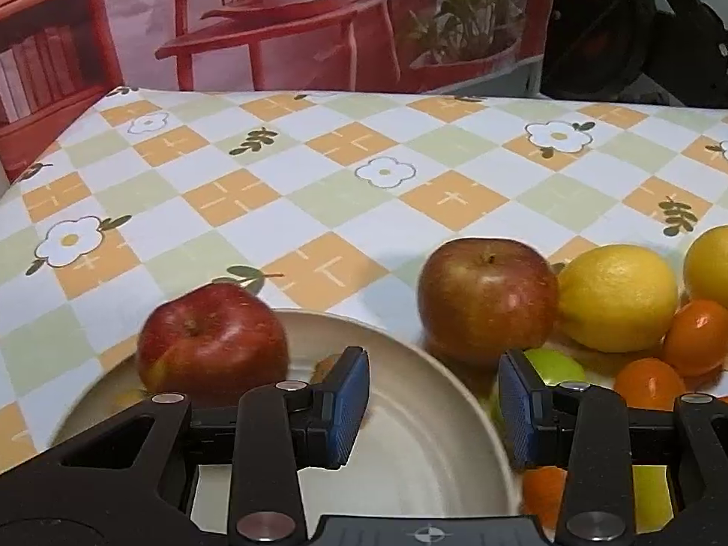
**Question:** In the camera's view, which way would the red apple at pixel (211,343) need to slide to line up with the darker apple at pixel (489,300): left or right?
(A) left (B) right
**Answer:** B

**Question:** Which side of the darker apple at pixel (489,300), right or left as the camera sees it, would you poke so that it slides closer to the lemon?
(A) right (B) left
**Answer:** B

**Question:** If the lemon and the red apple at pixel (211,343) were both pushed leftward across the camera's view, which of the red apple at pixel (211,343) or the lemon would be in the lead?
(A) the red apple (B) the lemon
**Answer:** A

